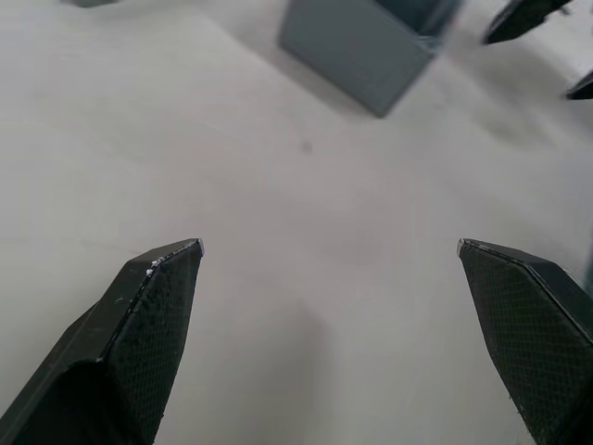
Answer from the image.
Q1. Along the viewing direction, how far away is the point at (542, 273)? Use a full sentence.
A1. The distance from the camera to the point at (542, 273) is 7 cm.

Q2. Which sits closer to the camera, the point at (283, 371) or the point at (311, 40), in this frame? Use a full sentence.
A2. For the point at (283, 371) versus the point at (311, 40), closer to the camera is the point at (283, 371).

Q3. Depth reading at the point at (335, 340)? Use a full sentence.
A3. The range from the camera to the point at (335, 340) is 12 cm.

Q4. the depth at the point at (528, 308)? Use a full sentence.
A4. The estimated depth of the point at (528, 308) from the camera is 7 cm.

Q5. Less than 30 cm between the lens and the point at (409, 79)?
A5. Yes.

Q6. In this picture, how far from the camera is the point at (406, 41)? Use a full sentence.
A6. The depth of the point at (406, 41) is 17 cm.

